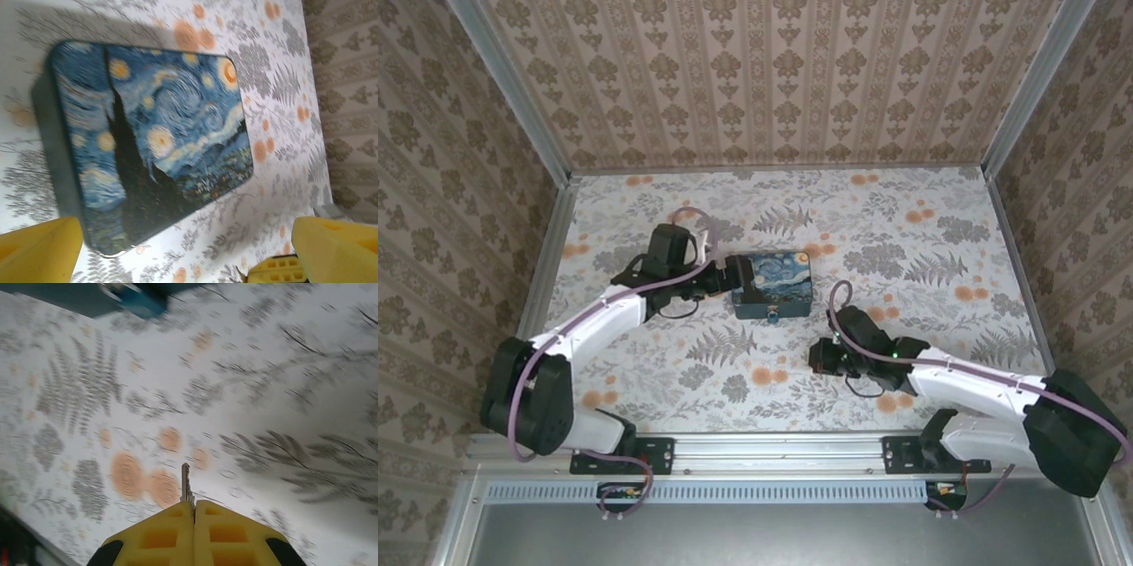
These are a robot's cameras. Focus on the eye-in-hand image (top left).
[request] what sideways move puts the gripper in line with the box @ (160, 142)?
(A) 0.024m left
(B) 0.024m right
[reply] (A) 0.024m left
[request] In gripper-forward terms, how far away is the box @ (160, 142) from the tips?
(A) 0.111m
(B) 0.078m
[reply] (B) 0.078m
